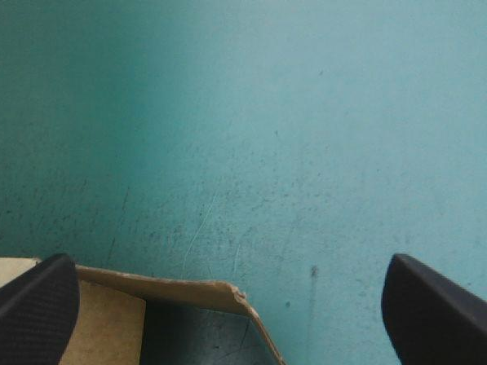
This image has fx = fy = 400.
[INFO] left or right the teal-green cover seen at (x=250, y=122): Right.
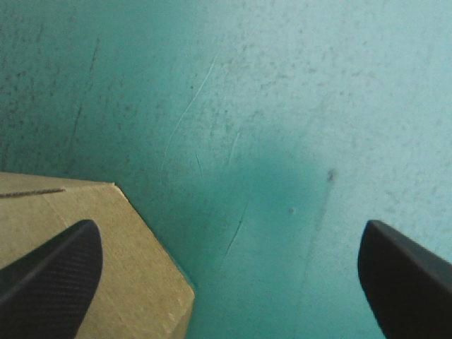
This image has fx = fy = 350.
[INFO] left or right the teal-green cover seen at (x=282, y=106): Right.
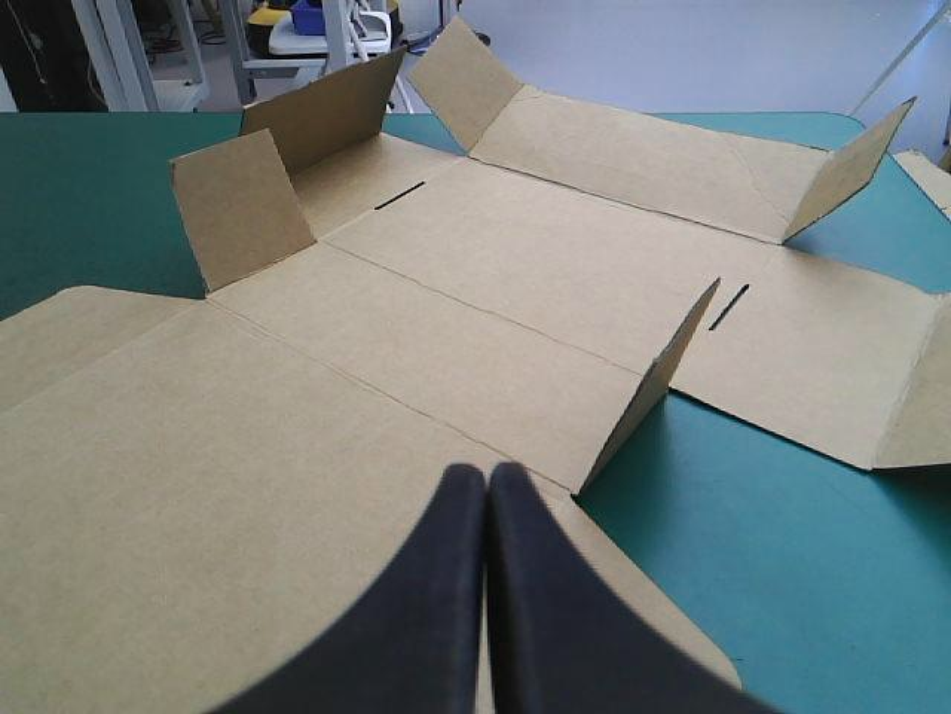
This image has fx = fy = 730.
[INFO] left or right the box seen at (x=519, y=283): Right.
